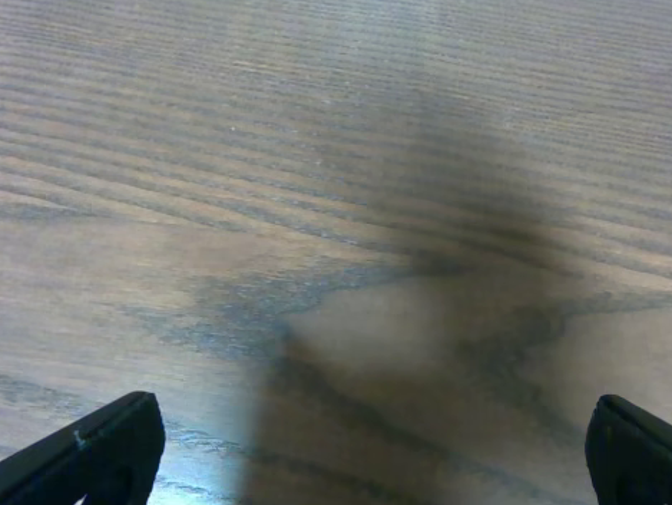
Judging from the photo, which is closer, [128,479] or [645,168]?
[128,479]

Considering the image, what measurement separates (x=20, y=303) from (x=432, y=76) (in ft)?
0.615

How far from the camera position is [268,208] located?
18.6 centimetres

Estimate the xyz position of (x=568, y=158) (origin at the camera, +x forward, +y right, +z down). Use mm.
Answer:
(191, 99, -40)

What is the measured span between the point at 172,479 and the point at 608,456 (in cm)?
13.1

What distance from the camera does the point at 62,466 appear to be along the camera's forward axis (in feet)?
0.227

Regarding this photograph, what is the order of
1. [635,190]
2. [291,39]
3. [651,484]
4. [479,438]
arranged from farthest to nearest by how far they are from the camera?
[291,39] > [635,190] > [479,438] > [651,484]

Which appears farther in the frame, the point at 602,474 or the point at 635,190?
the point at 635,190

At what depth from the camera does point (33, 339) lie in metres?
0.171

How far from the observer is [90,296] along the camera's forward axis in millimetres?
176

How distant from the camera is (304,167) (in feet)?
0.630

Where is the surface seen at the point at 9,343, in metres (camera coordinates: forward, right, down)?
(0.171, -0.115, 0.032)

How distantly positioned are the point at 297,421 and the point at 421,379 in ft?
0.148

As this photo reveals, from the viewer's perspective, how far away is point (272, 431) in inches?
6.24

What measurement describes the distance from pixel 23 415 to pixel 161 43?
16.0 centimetres

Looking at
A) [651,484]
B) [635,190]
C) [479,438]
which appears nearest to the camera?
[651,484]

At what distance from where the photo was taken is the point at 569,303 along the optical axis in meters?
0.170

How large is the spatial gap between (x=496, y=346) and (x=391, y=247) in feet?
0.175

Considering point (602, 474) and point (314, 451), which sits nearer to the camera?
point (602, 474)

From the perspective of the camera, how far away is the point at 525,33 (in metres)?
0.214

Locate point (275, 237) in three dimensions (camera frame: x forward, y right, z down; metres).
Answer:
(0.182, -0.023, -0.006)

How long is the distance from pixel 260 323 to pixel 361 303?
1.48 inches

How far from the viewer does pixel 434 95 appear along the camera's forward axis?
20.3cm
